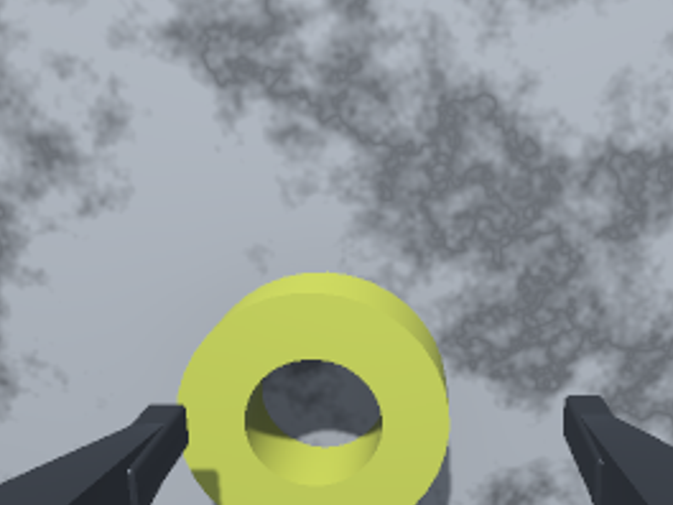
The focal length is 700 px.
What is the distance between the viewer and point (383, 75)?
164 mm

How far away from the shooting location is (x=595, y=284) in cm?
16.8

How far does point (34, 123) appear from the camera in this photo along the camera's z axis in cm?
17.6

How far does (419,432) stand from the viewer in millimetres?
162

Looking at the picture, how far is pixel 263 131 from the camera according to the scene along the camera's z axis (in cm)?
17.0

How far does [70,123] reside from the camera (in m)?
0.175

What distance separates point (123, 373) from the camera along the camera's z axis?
18.7cm

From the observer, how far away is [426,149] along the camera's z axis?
0.166 meters

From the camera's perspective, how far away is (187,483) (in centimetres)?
19.2
